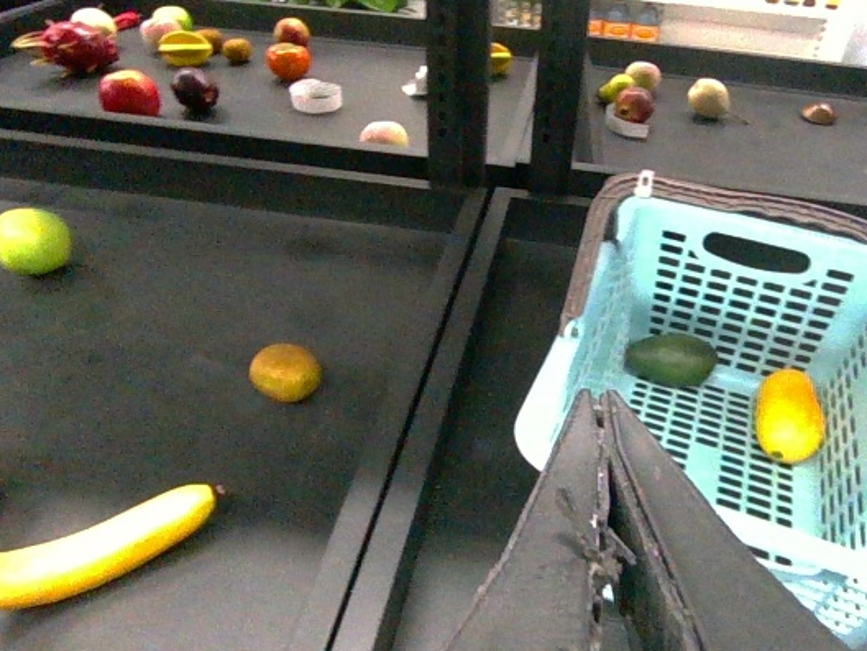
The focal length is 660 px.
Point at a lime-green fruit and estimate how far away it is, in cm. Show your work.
Location: (35, 237)
Opposite edges: (36, 207), (36, 275)
Size in pixels = 275 - 207 = 68 px
Real size: about 8.3 cm
Distance = focal length * real size / size in pixels = 660 * 8.3 / 68 = 80.6 cm
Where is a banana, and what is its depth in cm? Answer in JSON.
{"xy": [97, 549], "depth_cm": 50.0}
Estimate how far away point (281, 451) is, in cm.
62.8
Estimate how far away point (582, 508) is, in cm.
7.2
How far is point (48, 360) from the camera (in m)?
0.705
